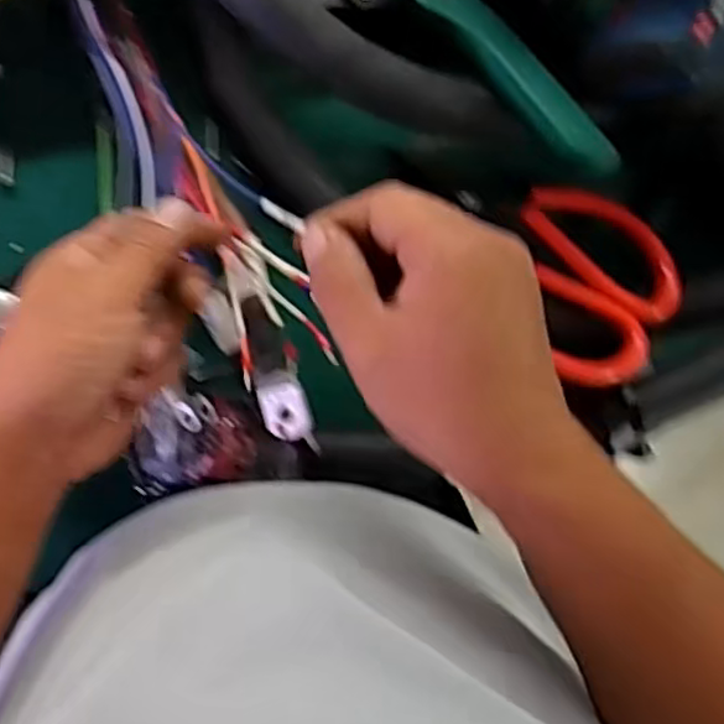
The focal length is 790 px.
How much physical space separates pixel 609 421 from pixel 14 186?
358 millimetres

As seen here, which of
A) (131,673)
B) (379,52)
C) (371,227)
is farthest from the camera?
(379,52)

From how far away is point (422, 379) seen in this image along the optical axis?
0.934 ft

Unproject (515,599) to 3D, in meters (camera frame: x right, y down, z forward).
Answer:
(0.063, 0.107, 0.386)

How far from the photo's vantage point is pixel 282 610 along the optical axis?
29.4cm

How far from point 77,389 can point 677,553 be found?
0.22 meters

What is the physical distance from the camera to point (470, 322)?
0.28 metres

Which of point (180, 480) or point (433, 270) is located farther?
point (180, 480)

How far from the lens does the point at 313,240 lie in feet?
1.01

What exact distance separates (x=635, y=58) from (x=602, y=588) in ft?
0.84

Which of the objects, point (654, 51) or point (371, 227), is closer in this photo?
point (371, 227)

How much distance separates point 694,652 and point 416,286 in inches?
6.15

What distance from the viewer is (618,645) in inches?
12.39

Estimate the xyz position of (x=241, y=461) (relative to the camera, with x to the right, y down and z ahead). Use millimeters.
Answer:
(-67, 53, 420)

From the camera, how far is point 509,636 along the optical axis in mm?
354

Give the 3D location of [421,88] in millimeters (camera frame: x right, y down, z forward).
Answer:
(27, -143, 425)

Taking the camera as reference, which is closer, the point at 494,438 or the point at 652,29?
the point at 494,438

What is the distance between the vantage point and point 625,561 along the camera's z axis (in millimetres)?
307

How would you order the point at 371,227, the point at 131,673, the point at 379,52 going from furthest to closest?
the point at 379,52 > the point at 371,227 > the point at 131,673

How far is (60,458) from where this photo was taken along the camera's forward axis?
29.7 cm

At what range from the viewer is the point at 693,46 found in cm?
41.8

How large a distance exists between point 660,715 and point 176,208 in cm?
26.3

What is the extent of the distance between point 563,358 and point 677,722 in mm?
205
